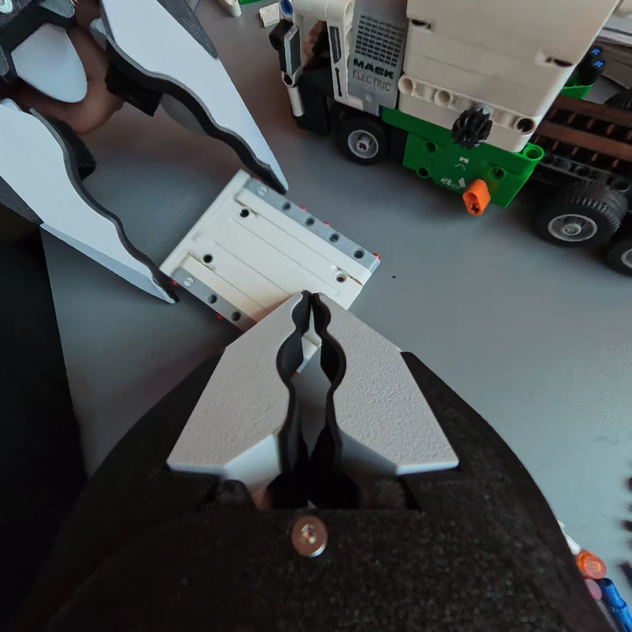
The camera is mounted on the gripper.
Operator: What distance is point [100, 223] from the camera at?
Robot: Roughly 137mm from the viewpoint.
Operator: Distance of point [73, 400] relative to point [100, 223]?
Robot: That's roughly 104mm.
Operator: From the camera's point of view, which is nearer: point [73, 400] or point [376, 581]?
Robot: Should be point [376, 581].
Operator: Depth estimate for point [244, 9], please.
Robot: Roughly 238mm from the viewpoint.
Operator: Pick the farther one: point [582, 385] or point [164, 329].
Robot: Point [164, 329] lies farther out.
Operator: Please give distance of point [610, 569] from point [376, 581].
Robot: roughly 142mm
